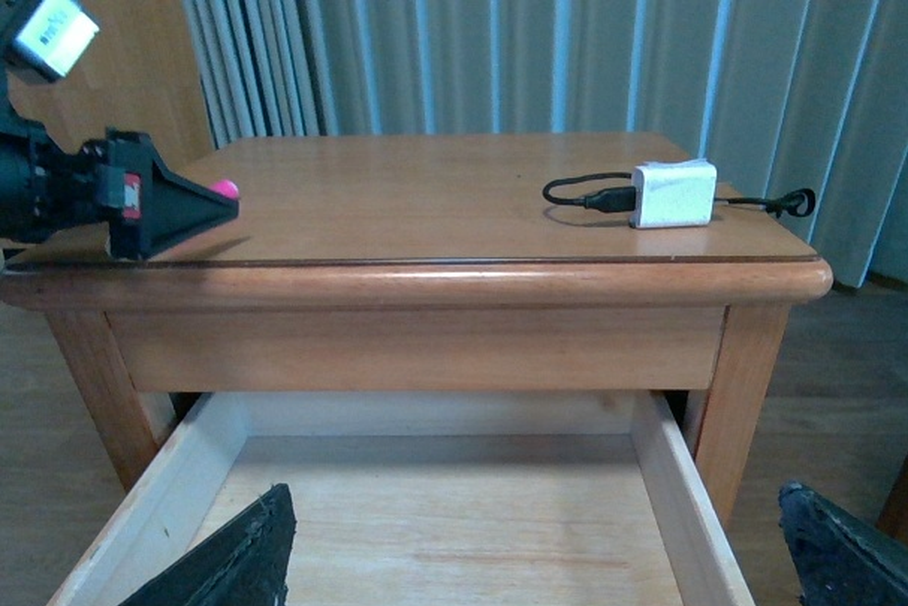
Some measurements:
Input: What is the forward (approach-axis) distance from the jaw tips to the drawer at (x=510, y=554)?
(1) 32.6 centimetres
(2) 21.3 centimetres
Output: 2
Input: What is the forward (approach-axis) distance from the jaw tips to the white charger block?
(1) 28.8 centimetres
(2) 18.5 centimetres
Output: 1
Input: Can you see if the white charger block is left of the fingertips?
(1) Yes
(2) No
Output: 2
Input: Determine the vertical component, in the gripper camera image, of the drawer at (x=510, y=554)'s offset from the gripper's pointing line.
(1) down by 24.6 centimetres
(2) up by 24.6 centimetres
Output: 1
